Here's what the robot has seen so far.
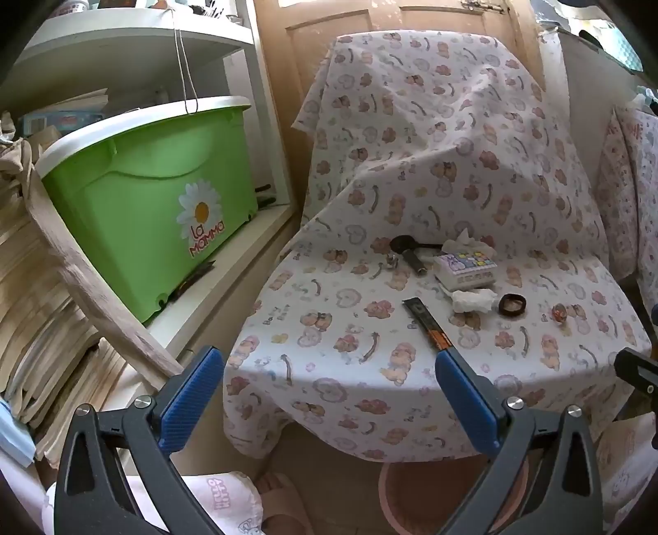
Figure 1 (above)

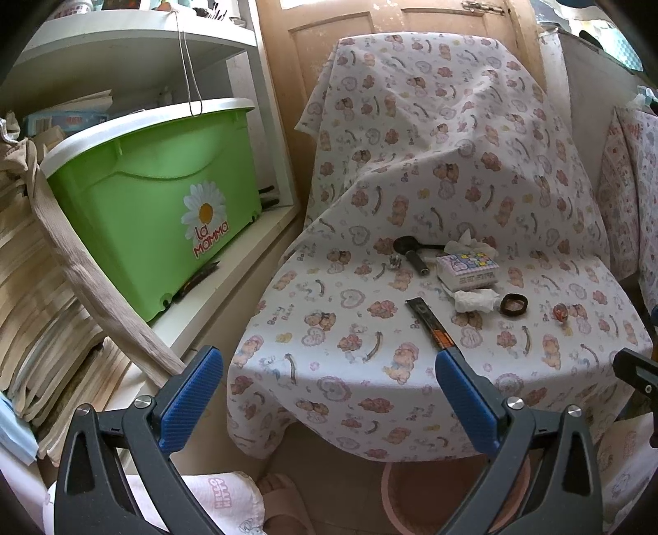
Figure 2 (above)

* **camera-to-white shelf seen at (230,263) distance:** 408 mm.
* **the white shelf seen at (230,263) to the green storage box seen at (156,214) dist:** 158 mm.
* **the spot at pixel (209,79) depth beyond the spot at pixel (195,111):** 168 mm.
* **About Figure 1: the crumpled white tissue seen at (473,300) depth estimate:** 240 mm.
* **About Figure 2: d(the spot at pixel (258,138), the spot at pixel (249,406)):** 566 mm.
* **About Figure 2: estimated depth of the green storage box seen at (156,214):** 282 mm.
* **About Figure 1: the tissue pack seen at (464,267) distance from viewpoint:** 268 mm.
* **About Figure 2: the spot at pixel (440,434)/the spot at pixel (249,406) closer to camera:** The spot at pixel (440,434).
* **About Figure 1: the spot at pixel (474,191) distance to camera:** 302 mm.
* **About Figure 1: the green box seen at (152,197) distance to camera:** 271 mm.
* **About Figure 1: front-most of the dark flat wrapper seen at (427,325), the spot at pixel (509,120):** The dark flat wrapper seen at (427,325).
